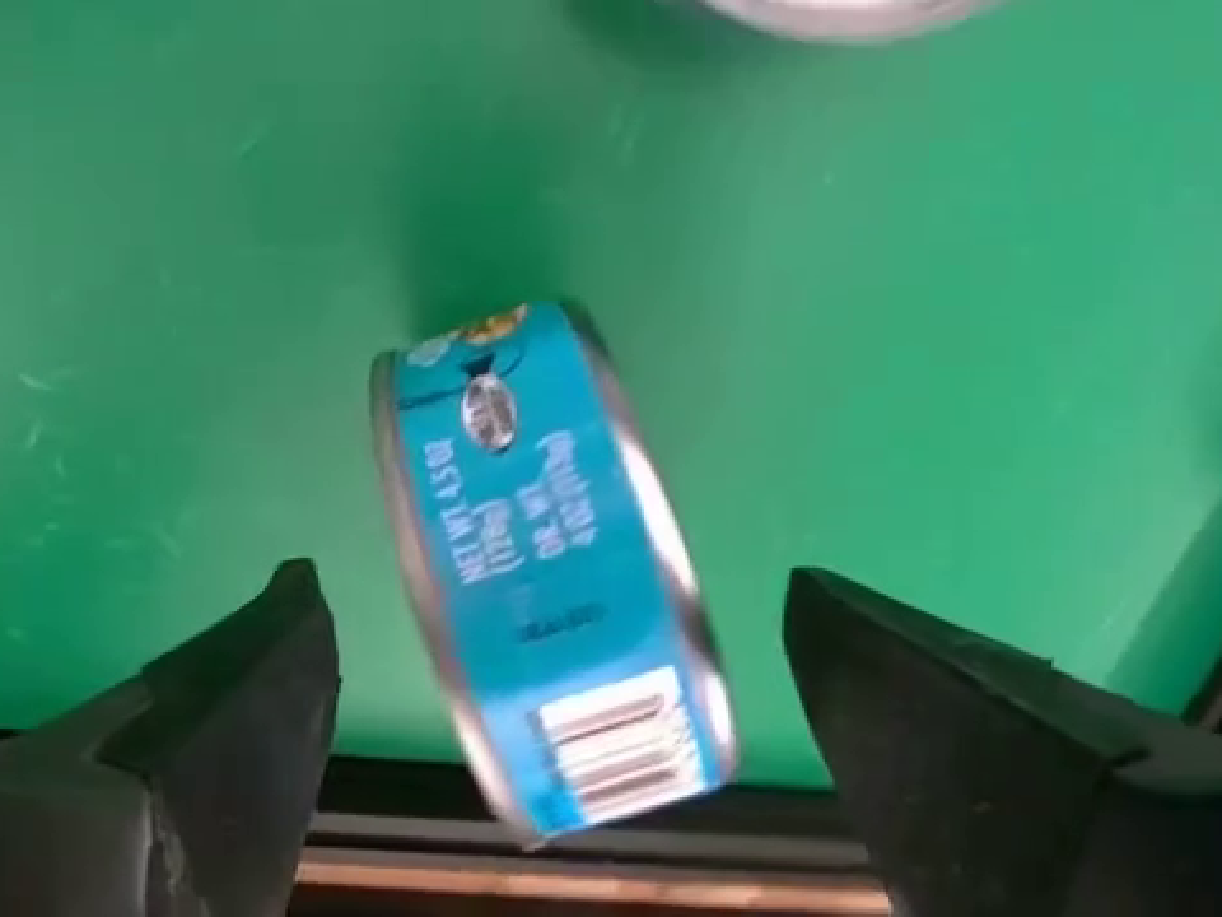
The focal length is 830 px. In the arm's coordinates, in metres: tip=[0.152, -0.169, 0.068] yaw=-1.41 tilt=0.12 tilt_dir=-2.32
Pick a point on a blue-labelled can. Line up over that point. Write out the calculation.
Blue-labelled can: pixel (543, 599)
Spot straight below the gripper: (571, 602)
Offset right in the picture ≈ -0.005 m
Offset up in the picture ≈ 0.005 m
Picture right, in the arm's axes = (cos(yaw), sin(yaw)) = (cos(-1.41), sin(-1.41)) = (0.160, -0.987)
Picture up, in the arm's axes = (-sin(yaw), cos(yaw)) = (0.987, 0.160)
Move = offset right * picture right + offset up * picture up = -0.005 * (0.160, -0.987) + 0.005 * (0.987, 0.160) = (0.004, 0.006) m
Goal = tip + move = (0.152, -0.169) + (0.004, 0.006) = (0.156, -0.163) m
Distance to move = sqrt(0.004^2 + 0.006^2) = 0.007 m
Lined up already (within 0.02 m)? 0.007 < 0.02, so yes
